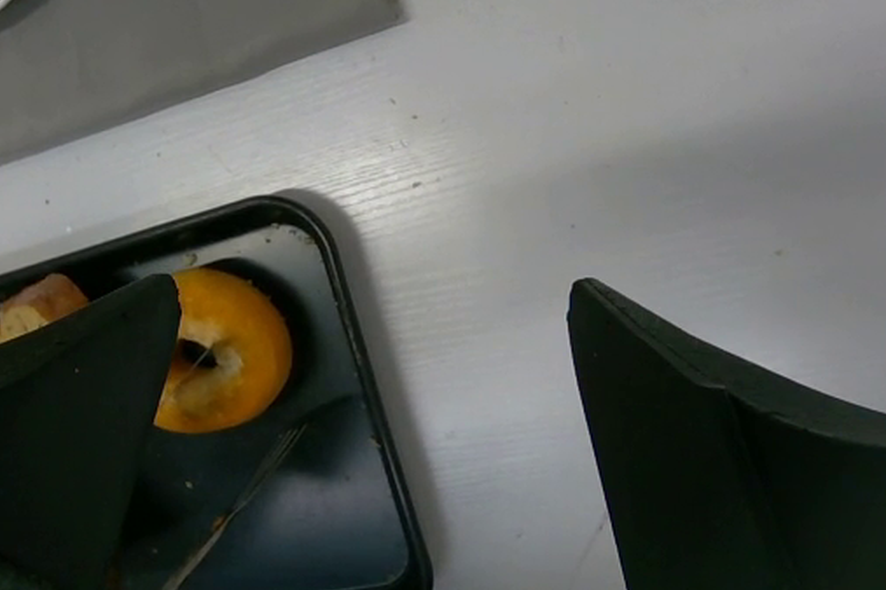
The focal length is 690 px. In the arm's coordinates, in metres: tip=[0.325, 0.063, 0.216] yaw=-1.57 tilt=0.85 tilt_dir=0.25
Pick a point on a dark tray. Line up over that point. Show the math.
Dark tray: pixel (329, 548)
Going straight down, the gripper lands at: (494, 220)
Gap right in the image ≈ -0.089 m
Gap up in the image ≈ -0.184 m
Image right, in the arm's axes = (cos(yaw), sin(yaw)) = (cos(-1.57), sin(-1.57)) = (0.001, -1.000)
Image up, in the arm's axes = (-sin(yaw), cos(yaw)) = (1.000, 0.001)
Move = gap right × image right + gap up × image up = -0.089 × (0.001, -1.000) + (-0.184) × (1.000, 0.001) = (-0.184, 0.089) m
Target = tip + move = (0.325, 0.063) + (-0.184, 0.089) = (0.141, 0.152) m
Distance to move = √((-0.184)² + 0.089²) = 0.204 m
Lined up already (within 0.02 m)? 0.204 ≥ 0.02, so no
